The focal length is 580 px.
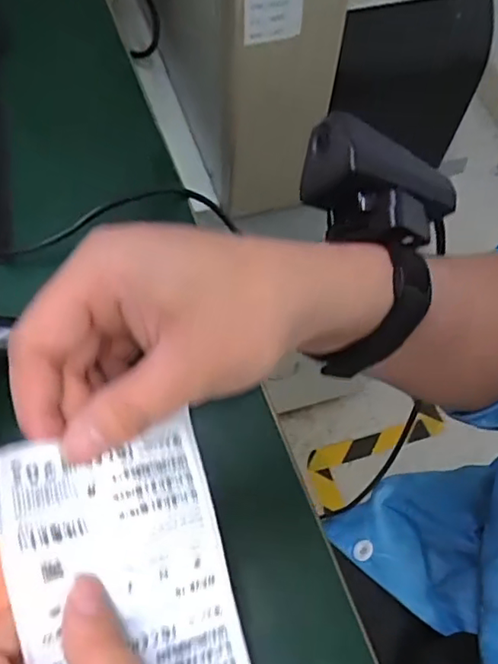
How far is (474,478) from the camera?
1.674 feet

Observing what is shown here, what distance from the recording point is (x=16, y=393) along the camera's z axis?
20.3 cm

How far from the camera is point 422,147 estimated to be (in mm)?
703

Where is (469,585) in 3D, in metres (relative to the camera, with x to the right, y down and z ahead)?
(0.174, 0.203, 0.409)

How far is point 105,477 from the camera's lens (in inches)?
8.35

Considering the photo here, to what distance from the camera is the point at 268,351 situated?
8.90 inches

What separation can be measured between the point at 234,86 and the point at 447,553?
431mm

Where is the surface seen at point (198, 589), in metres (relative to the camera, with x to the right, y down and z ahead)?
(-0.020, 0.107, 0.215)

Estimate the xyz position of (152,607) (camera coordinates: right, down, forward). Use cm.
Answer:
(-3.7, 10.8, 20.2)

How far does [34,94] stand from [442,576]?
50.9cm

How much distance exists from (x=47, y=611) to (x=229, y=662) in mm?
79

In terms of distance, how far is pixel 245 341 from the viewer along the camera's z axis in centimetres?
22.2

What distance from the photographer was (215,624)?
0.213m

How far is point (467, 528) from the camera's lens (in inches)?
17.37

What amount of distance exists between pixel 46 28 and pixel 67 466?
1.490 feet

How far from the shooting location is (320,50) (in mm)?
549
